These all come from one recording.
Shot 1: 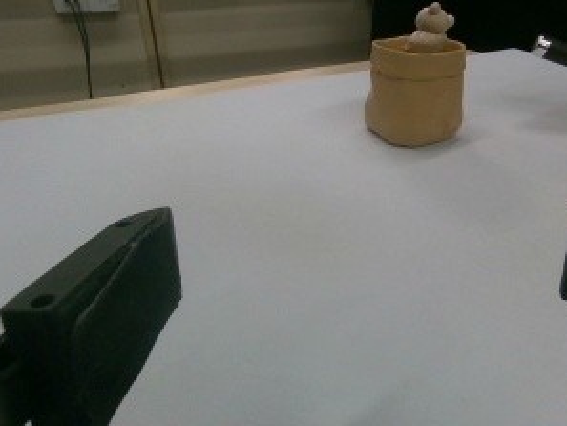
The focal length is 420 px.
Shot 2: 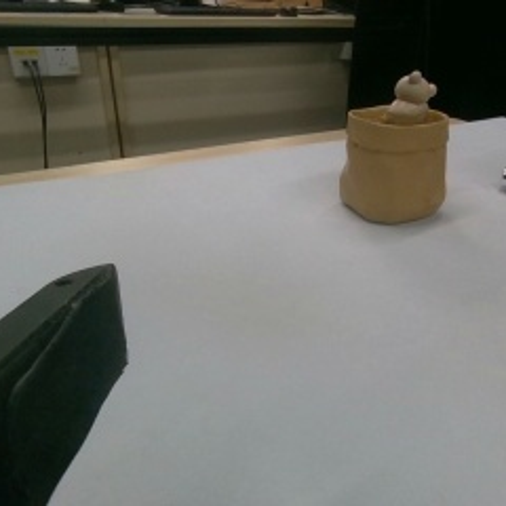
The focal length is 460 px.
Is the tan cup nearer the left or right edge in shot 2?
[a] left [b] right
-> b
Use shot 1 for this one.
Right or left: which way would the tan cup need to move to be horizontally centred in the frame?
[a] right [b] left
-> b
